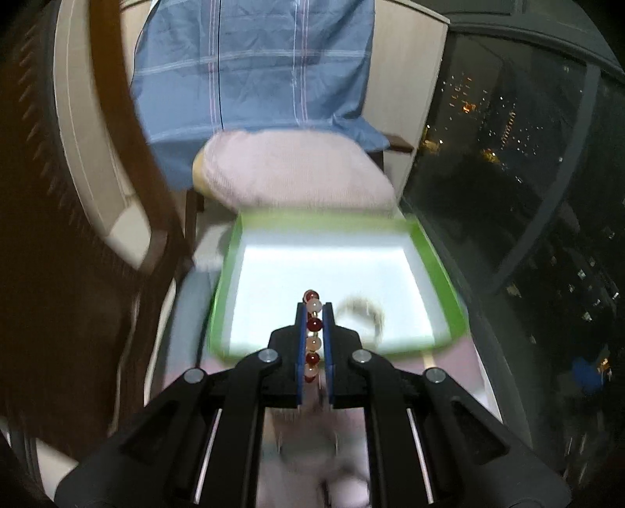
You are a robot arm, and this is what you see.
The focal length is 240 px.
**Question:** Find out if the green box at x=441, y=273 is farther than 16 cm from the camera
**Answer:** yes

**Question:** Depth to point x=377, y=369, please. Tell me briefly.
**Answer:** That's 6.8 cm.

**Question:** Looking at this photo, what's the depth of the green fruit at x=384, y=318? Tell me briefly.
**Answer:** I can't find the green fruit in this picture.

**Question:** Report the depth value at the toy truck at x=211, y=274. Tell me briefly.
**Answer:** I can't find the toy truck in this picture.

